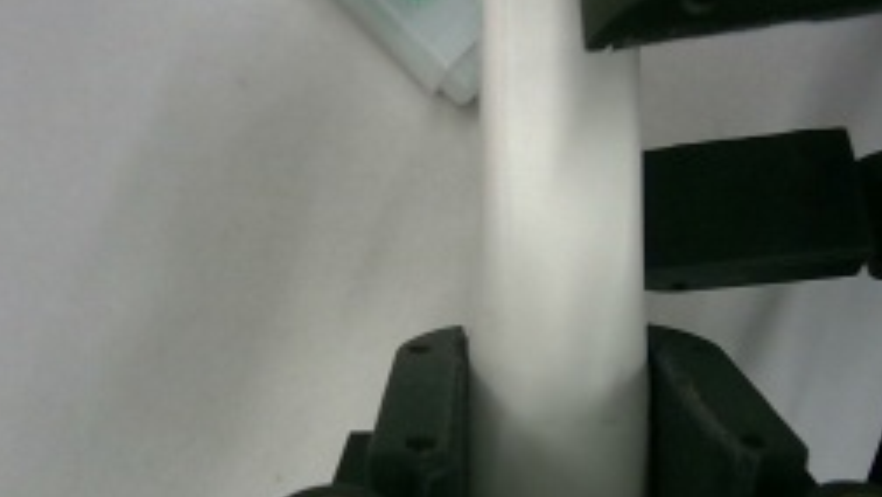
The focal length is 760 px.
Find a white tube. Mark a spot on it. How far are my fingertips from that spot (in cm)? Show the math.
Where the fingertips would meet: at (554, 387), depth: about 11.4 cm
White tube: at (558, 407), depth: about 8.0 cm
Ahead = object depth - fingertip depth = 8.0 - 11.4 = -3.4 cm
Right of the fingertips: about -0.2 cm
Down from the fingertips: about 0.0 cm
Total distance = sqrt(ahead^2 + right^2 + down^2) = sqrt((-3.4)^2 + (-0.2)^2 + 0.0^2) = 3.4 cm
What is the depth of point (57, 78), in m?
0.168
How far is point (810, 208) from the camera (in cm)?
12.0
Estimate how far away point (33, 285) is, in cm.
16.7
